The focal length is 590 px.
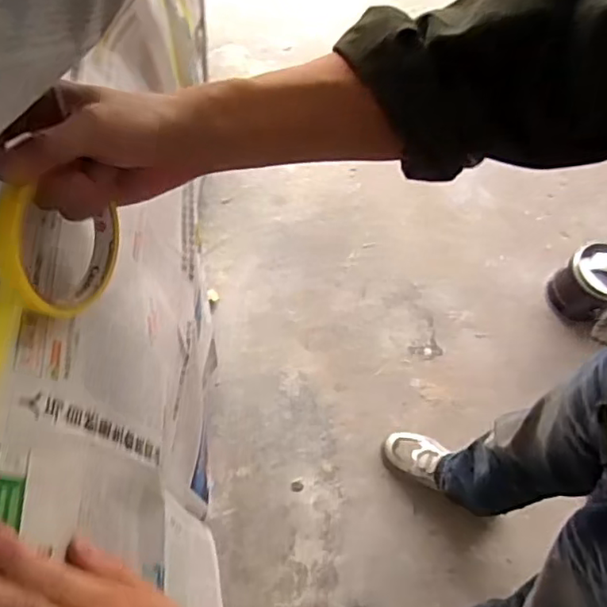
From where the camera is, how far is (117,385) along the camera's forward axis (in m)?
0.385

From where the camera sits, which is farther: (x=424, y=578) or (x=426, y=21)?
(x=424, y=578)

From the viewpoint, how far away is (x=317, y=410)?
1361 mm

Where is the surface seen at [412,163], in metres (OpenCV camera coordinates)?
(0.073, -0.095, 0.407)

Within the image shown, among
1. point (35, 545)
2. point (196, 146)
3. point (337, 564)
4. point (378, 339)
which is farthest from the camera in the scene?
point (378, 339)

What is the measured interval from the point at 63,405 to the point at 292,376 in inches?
42.41

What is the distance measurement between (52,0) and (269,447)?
1189 mm

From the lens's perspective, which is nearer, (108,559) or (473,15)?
(108,559)

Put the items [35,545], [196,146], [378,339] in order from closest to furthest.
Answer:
1. [35,545]
2. [196,146]
3. [378,339]

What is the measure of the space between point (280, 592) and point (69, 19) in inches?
48.21

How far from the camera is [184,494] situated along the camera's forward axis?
0.638 meters

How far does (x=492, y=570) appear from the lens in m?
1.304

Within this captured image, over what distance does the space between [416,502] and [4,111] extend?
1260mm

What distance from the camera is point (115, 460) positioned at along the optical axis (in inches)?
14.48

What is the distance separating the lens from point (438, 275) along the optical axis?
1.509m

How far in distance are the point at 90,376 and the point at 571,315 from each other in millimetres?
1366

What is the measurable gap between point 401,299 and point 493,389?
0.974 feet

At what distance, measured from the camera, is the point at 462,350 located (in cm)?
146.7

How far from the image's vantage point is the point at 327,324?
1.450 m

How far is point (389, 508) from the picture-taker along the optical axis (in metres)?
1.335

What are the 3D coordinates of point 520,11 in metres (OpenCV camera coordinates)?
(0.121, -0.164, 0.340)

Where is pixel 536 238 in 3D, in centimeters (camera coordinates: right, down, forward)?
(58.2, -16.5, 154.3)

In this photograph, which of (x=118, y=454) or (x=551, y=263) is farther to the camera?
(x=551, y=263)
